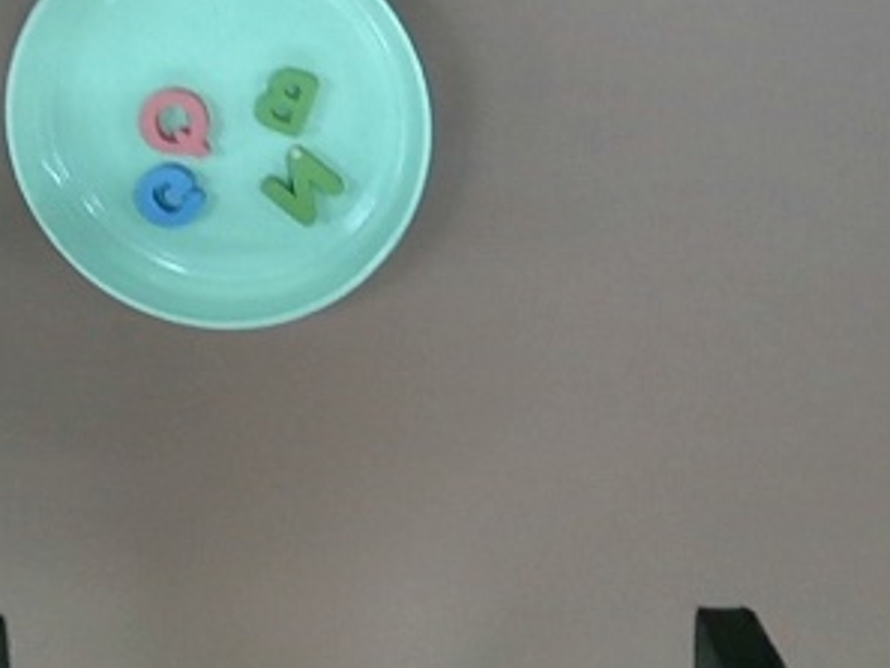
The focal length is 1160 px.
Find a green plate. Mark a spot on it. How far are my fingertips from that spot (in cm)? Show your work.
Where the fingertips would meet: pixel (352, 630), depth ~ 16.4 cm
Green plate: pixel (220, 124), depth ~ 56.5 cm
Ahead = object depth - fingertip depth = 56.5 - 16.4 = 40.1 cm
Right of the fingertips ~ -9.1 cm
Down from the fingertips ~ -10.1 cm
Distance = sqrt(ahead**2 + right**2 + down**2) = sqrt(40.1**2 + (-9.1)**2 + (-10.1)**2) = 42.3 cm
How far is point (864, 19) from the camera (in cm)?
55.0
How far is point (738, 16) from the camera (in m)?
0.55
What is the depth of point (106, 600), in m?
0.65
